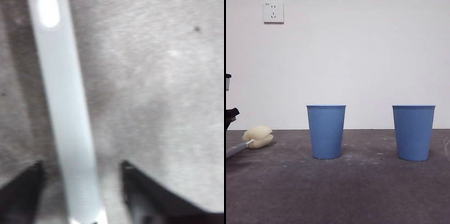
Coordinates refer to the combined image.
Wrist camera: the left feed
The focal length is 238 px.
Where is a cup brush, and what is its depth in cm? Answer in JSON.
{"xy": [68, 125], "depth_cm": 12.1}
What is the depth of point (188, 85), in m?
0.142
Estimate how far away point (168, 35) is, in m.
0.141
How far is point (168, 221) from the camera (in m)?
0.077
